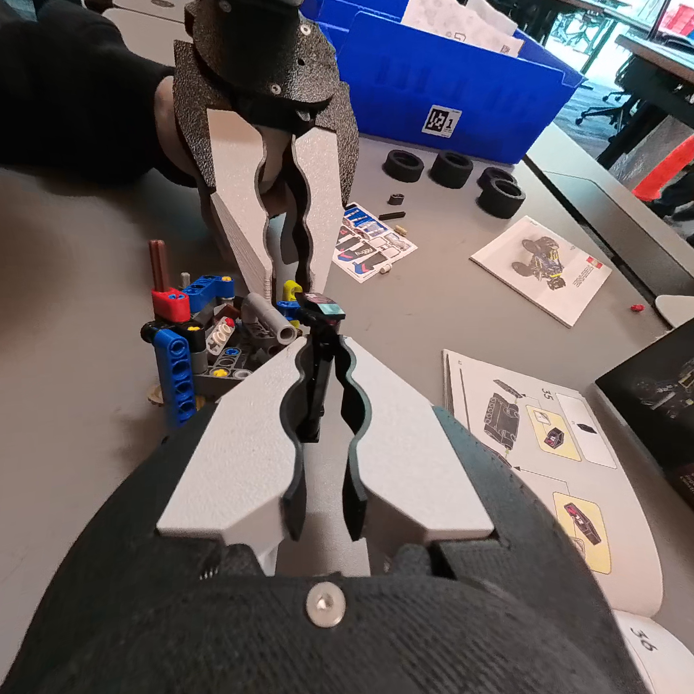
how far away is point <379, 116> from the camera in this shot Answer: The camera is 43 centimetres from point <379, 116>.
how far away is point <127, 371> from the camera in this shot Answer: The camera is 17 centimetres from point <127, 371>.
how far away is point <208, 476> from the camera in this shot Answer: The camera is 7 centimetres from point <208, 476>.
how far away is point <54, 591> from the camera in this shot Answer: The camera is 5 centimetres from point <54, 591>.
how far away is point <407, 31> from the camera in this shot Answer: The camera is 37 centimetres from point <407, 31>.
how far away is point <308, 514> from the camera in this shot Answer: The camera is 15 centimetres from point <308, 514>.
